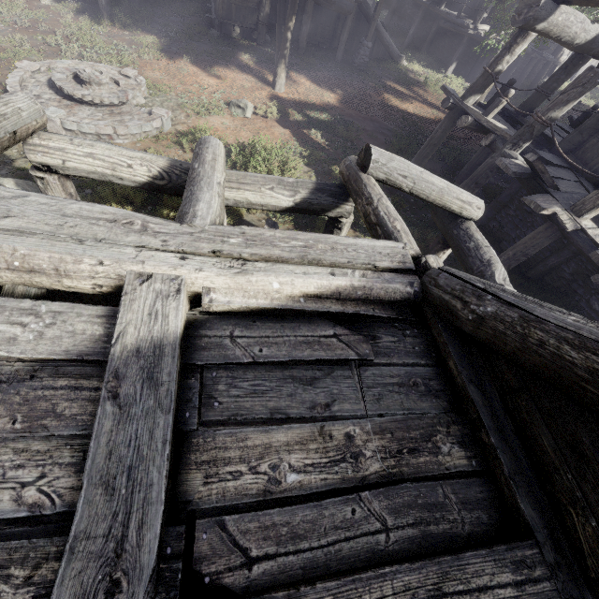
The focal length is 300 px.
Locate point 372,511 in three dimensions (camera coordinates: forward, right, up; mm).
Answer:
(1741, 427, -1232)

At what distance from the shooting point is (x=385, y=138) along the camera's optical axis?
12.8m

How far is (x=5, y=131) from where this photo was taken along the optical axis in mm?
3180

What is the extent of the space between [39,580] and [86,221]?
2111mm

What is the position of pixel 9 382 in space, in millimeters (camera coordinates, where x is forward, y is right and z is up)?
(1717, -1660, -475)

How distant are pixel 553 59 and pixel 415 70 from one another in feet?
35.4

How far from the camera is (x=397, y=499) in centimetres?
181

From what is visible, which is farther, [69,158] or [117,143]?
[117,143]

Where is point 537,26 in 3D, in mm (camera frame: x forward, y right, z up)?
(6898, 5486, 6284)

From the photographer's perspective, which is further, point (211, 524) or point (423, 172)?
point (423, 172)

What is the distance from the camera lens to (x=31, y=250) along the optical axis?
1.98 m

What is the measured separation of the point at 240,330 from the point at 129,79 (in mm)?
12251

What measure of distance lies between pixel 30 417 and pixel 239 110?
12032 mm

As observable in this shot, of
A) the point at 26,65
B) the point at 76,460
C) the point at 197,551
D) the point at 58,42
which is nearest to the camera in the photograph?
the point at 197,551

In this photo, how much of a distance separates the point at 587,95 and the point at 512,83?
1195 inches

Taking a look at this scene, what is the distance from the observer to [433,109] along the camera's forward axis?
1642 cm

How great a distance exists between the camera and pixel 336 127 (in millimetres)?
12203

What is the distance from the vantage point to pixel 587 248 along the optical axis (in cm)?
604

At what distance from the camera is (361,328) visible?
263 centimetres

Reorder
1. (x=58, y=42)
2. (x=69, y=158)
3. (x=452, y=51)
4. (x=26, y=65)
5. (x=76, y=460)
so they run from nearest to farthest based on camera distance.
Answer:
1. (x=76, y=460)
2. (x=69, y=158)
3. (x=26, y=65)
4. (x=58, y=42)
5. (x=452, y=51)

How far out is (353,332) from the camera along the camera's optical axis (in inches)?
98.3

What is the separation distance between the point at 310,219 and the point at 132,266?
6792mm
